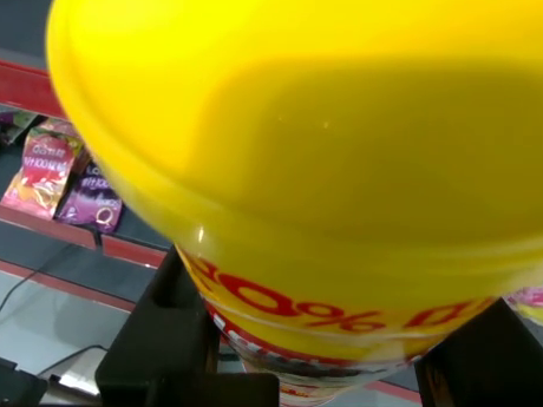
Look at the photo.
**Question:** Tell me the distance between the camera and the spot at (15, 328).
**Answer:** approximately 1.092 meters

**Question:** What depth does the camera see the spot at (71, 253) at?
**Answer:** approximately 1.082 meters

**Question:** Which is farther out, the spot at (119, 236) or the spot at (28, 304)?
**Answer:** the spot at (28, 304)

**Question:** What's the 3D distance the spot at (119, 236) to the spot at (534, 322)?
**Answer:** approximately 0.719 meters

